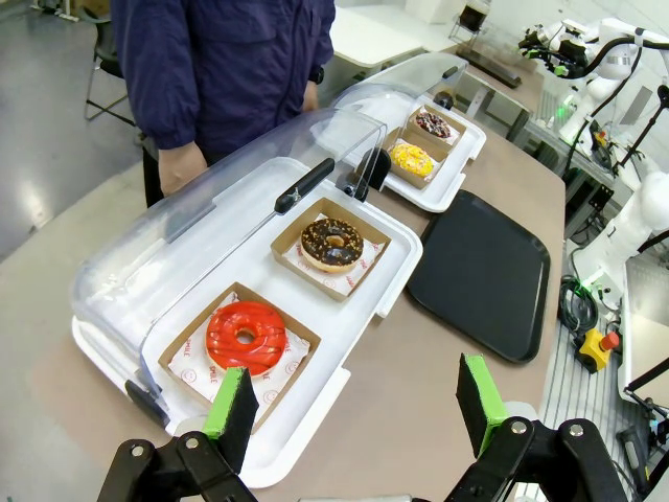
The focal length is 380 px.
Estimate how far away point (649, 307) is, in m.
0.852
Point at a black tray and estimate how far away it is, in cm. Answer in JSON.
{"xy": [479, 277], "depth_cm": 63.1}
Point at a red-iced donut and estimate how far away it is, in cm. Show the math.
Pixel: (254, 319)
Edge pixels: (207, 327), (284, 345)
Apparent span = sqrt((284 - 207)^2 + (345 - 327)^2) = 79 px
Real span ≈ 9.2 cm
Depth = focal length * real span / apparent span = 380 * 9.2 / 79 = 44.3 cm
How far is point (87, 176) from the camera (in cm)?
160.5
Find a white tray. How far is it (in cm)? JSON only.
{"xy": [286, 431], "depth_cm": 38.6}
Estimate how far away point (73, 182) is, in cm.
155.6
